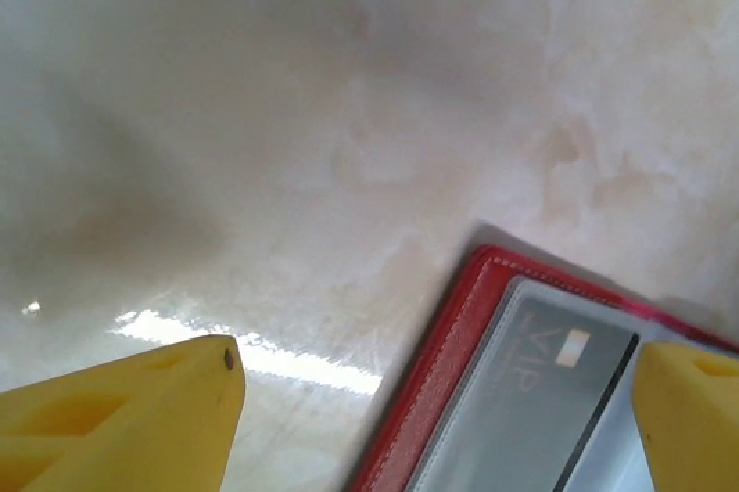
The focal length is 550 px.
| the dark VIP card @ column 516, row 428 lateral side relative to the gripper | Right |
| the dark VIP card @ column 516, row 428 approach depth from the fingertips | 4.0 centimetres |
| in-hand camera vertical offset from the tool axis to the dark VIP card @ column 516, row 428 | 6.7 centimetres down |
